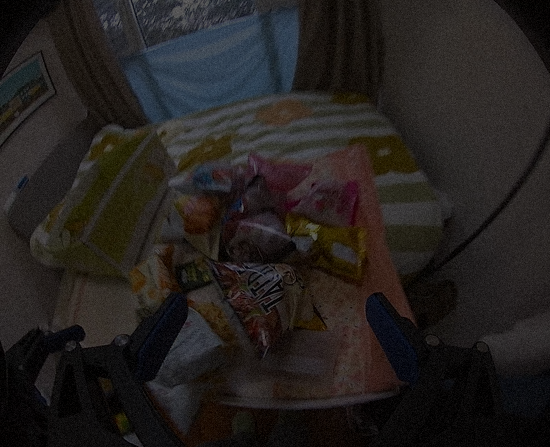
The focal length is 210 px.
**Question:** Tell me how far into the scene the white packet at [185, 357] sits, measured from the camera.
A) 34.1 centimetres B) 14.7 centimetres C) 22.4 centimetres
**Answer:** B)

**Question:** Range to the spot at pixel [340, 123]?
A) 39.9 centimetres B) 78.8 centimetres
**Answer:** B)

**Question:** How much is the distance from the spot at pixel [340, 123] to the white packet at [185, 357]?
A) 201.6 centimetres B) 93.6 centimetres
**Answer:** B)

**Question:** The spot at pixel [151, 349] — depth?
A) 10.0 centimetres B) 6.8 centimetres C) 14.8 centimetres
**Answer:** B)

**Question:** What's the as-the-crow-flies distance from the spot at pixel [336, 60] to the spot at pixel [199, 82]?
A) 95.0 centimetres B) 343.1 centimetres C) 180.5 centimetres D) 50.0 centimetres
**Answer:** A)

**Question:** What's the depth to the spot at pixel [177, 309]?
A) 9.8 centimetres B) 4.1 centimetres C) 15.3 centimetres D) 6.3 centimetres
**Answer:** A)

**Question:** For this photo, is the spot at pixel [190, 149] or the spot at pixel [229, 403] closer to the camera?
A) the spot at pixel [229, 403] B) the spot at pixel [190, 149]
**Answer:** A)

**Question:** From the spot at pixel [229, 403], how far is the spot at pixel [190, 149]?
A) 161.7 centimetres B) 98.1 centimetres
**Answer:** B)

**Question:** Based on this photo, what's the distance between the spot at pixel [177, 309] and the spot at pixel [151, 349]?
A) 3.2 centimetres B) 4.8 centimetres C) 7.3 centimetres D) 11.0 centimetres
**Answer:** A)

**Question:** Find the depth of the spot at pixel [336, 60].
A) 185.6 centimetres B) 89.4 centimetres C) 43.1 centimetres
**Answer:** B)

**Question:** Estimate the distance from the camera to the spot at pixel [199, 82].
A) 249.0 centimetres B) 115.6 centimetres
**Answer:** B)

